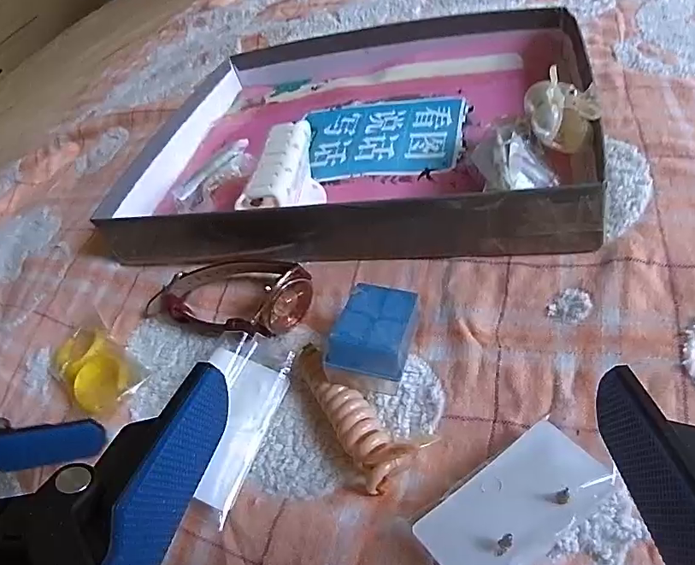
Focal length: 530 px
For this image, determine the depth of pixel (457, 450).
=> 19.5 cm
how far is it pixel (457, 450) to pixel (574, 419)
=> 4.6 cm
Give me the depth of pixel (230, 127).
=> 41.7 cm
